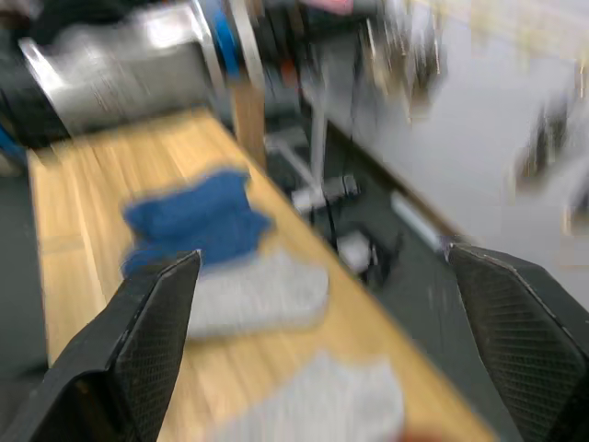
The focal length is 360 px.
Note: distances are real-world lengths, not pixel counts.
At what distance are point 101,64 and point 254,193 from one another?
0.275 meters

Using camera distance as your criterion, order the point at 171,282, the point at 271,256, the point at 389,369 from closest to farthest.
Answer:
the point at 171,282 → the point at 389,369 → the point at 271,256

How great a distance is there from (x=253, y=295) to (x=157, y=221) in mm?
164

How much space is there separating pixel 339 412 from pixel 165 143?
0.489 meters

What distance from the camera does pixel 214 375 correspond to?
317mm

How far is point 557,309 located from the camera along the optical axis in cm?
6.6

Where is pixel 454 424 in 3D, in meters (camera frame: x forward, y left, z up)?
(0.291, -0.130, -0.170)

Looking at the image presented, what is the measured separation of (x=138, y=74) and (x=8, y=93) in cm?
8.2

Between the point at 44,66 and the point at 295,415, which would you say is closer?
the point at 44,66

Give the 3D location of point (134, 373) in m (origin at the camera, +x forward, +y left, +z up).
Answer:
(0.063, 0.029, -0.028)

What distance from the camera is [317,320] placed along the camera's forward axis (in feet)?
1.181

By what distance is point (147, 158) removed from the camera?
56.5 centimetres

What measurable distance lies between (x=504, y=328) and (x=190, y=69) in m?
0.268

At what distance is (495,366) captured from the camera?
0.082 meters

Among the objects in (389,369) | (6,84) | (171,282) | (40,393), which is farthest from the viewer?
(389,369)

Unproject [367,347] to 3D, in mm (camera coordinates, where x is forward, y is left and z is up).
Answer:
(339, -68, -123)

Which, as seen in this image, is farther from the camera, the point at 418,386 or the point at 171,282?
the point at 418,386

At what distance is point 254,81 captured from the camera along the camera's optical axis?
0.939ft

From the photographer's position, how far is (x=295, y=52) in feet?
0.919

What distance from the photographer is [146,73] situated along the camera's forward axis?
25.9 cm

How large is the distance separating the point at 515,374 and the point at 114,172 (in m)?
0.570

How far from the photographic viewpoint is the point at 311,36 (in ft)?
0.909

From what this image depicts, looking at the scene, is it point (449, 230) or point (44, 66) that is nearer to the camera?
point (44, 66)
